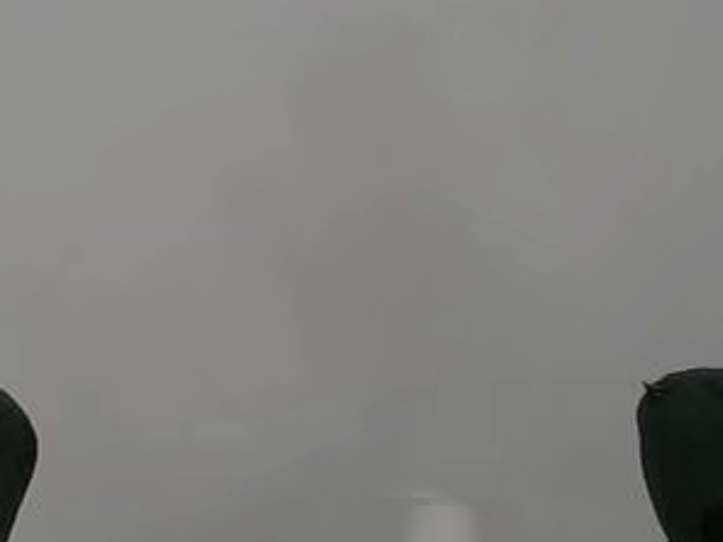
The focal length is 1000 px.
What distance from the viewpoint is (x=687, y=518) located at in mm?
92

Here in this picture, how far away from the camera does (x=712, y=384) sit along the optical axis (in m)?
0.094

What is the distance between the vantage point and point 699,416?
9.2cm

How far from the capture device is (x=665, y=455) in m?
0.098

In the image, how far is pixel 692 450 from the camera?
0.302 feet
